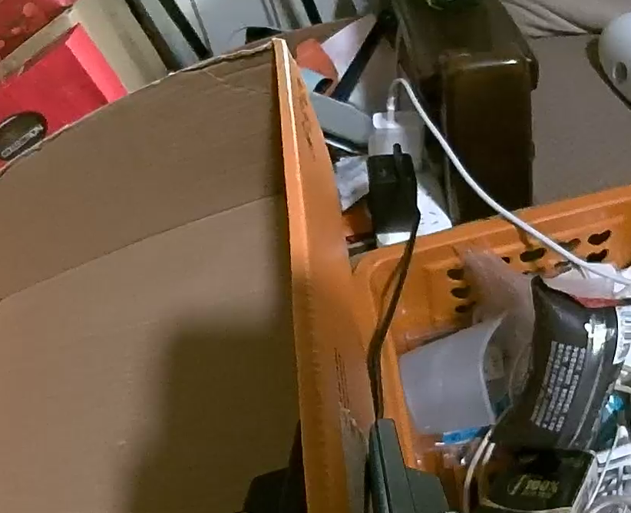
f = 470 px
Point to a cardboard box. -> (x=108, y=324)
